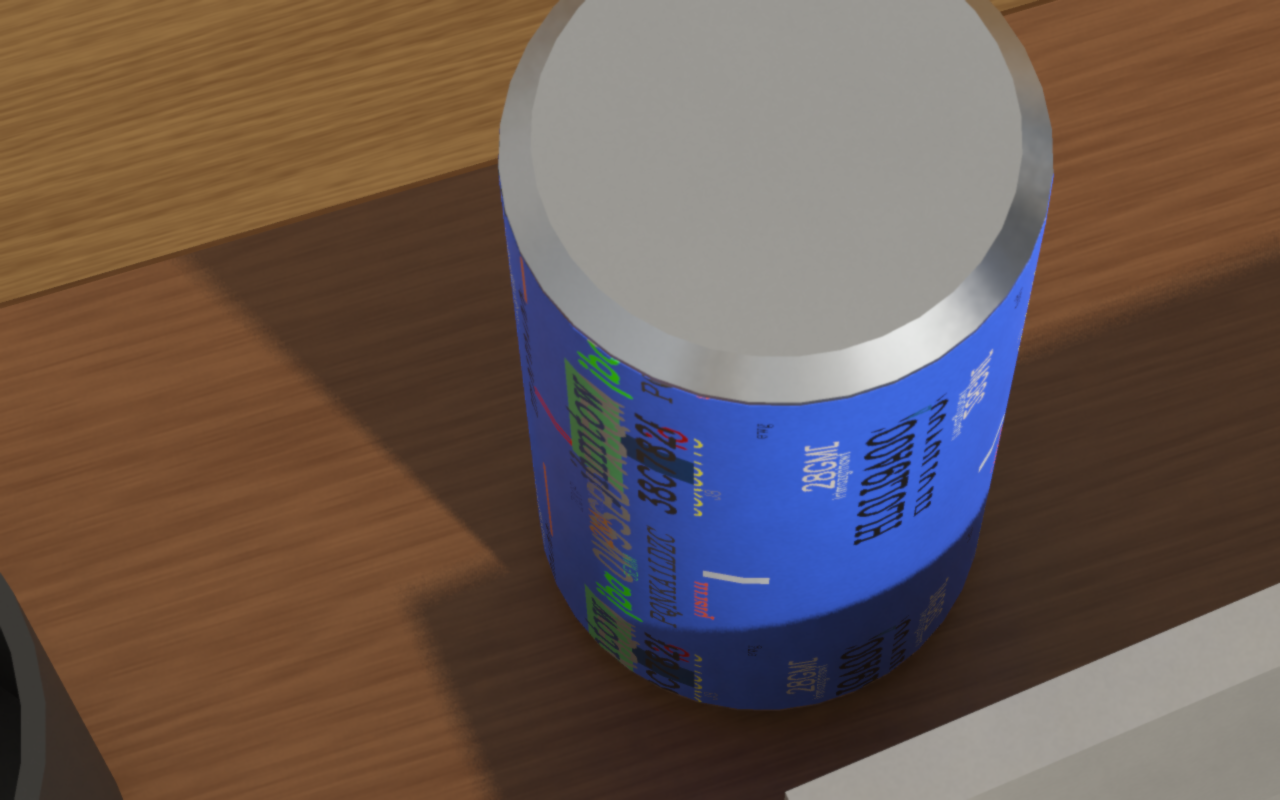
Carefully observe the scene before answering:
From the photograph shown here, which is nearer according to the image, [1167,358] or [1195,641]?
[1195,641]

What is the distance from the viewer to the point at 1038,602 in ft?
1.654

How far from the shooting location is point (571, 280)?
393 millimetres

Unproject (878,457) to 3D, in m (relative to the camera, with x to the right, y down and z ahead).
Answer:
(0.029, 0.007, 0.411)

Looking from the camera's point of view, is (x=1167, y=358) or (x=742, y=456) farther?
(x=1167, y=358)

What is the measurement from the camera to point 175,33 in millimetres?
1604

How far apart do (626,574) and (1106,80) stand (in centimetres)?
13.4

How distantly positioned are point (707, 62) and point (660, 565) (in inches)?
3.02

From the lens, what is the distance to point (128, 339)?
0.524m

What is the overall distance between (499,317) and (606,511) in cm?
8.8

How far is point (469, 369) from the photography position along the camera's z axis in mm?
521

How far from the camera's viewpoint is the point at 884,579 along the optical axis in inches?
17.88

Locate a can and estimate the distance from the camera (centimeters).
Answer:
[769,323], 38.9 centimeters

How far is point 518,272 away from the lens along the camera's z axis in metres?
0.407

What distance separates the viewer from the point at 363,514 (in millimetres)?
511

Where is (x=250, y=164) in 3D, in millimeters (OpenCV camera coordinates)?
(-181, -110, 1576)

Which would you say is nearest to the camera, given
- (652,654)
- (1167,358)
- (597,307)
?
(597,307)

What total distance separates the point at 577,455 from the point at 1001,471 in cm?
10.1
